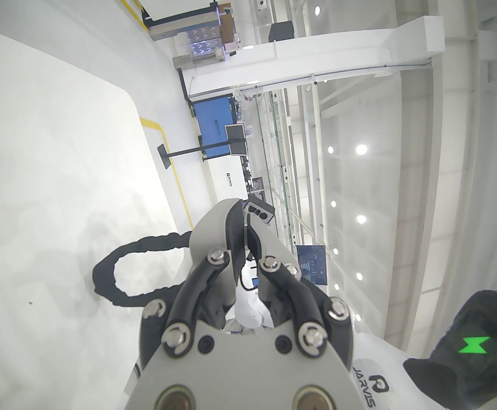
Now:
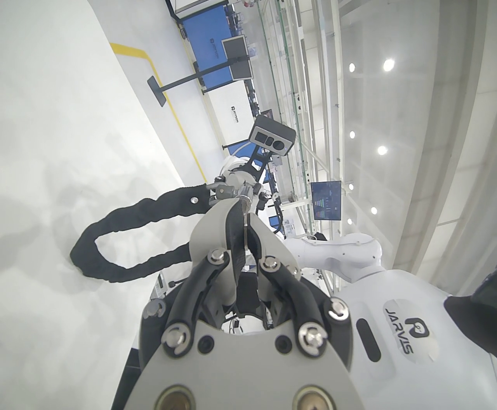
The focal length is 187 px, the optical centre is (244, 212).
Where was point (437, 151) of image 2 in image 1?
[410, 221]
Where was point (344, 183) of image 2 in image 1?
[329, 247]
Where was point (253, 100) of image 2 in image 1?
[246, 168]
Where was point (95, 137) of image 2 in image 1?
[123, 204]
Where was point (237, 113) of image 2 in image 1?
[232, 179]
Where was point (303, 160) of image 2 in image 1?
[290, 223]
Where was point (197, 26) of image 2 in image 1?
[205, 109]
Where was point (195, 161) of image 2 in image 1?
[189, 217]
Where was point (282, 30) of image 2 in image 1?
[274, 117]
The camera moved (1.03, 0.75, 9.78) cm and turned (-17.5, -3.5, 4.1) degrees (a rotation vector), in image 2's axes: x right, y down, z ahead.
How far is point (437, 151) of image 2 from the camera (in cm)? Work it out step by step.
Same point in image 1: (410, 221)
Lens distortion: too large to triangulate
Depth ~ 297.6 cm
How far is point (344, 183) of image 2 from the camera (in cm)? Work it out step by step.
Same point in image 1: (329, 247)
Lens distortion: small
Corrected for the turn = (329, 247) rotated by (17.5, 3.5, -4.1) degrees = (343, 183)
Parallax in x = 343 - 344 = -1 px, too small to triangulate
Depth ~ 490.9 cm
